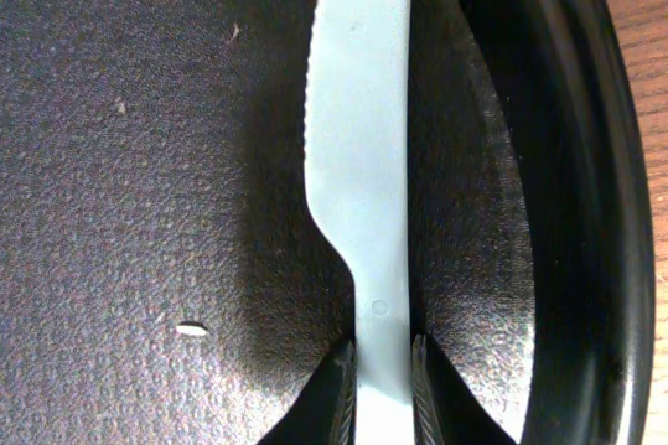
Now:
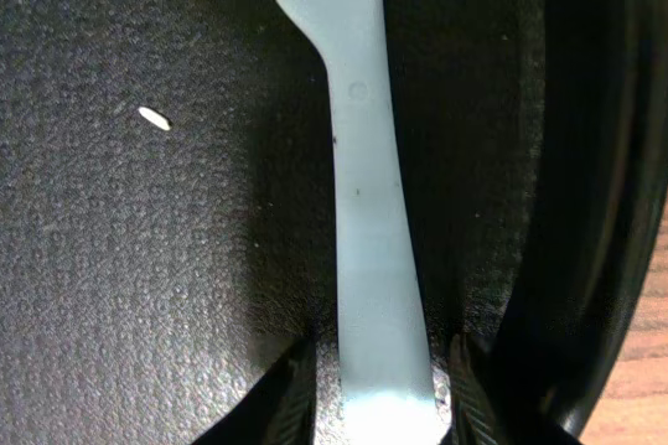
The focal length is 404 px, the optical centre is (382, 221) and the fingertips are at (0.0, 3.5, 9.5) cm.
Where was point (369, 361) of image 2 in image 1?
out of view
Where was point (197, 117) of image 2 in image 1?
[227, 321]
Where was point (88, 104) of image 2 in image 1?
[134, 316]
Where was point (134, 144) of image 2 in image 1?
[173, 346]
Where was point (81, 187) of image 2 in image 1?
[129, 382]
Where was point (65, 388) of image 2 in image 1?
out of view
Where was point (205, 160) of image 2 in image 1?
[236, 356]
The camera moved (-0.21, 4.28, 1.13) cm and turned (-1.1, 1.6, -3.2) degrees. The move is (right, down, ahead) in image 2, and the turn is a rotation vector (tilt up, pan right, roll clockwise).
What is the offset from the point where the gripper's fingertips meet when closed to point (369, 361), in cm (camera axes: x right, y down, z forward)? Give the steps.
Same point in image 1: out of view, so can't triangulate
Estimated depth ~ 9.6 cm
Right of the camera = (x - centre x) * depth / focal length = (369 - 382) * 9.6 / 404 = -0.3 cm
Down from the camera = (y - centre y) * depth / focal length = (361 - 221) * 9.6 / 404 = 3.3 cm
Offset = (right, down, depth) - fingertips = (-0.3, 3.3, 9.6) - (0.0, 3.5, 9.5) = (-0.3, -0.2, 0.1) cm
Between the fingers? yes
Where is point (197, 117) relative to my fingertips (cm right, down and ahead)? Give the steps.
Same point in image 1: (227, 321)
Lens distortion: small
Without the rotation = (227, 321) rotated by (1.1, -1.6, 3.2) degrees = (209, 305)
Disparity in y = 305 - 117 = 188 px
Pixels from centre = 305 - 221 = 84 px
Depth = (focal length * move down - pixels from centre * move ahead) / disparity = (404 * 4.28 - 84 * 1.13) / 188 = (1729.12 - 94.92) / 188 = 1634.2 / 188 = 8.7 cm
Right of the camera = (x - centre x) * depth / focal length = (197 - 382) * 8.7 / 404 = -4.0 cm
Down from the camera = (y - centre y) * depth / focal length = (117 - 221) * 8.7 / 404 = -2.2 cm
Offset = (right, down, depth) - fingertips = (-4.0, -2.2, 8.7) - (0.0, 3.5, 9.5) = (-4.0, -5.7, -0.8) cm
Between the fingers? no
